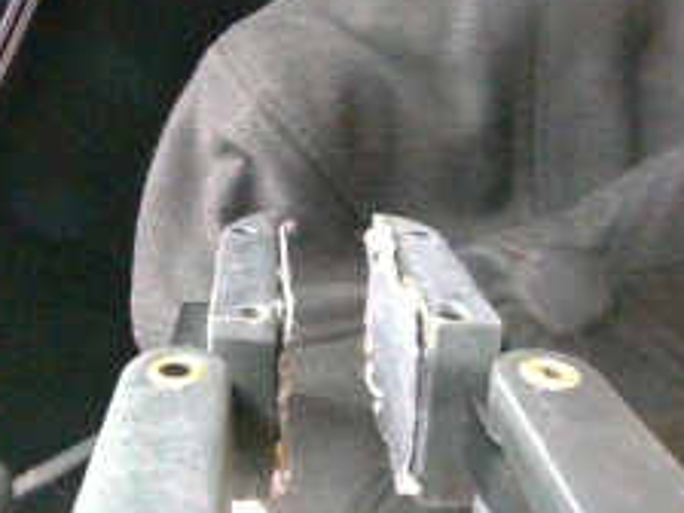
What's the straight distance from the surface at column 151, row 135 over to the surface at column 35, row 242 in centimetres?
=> 26.6cm
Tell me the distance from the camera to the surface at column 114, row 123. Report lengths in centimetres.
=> 107.7cm
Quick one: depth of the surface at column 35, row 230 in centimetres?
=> 106.2cm
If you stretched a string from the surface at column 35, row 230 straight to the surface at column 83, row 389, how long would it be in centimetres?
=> 30.4cm
